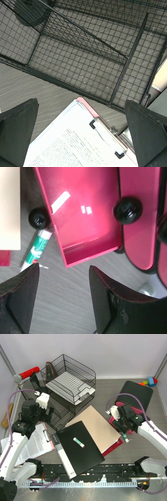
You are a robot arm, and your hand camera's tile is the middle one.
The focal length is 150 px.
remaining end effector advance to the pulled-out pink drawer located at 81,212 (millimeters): 120
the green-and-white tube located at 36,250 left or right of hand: left
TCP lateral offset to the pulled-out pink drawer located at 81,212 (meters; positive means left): -0.027
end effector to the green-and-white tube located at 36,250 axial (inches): 2.6
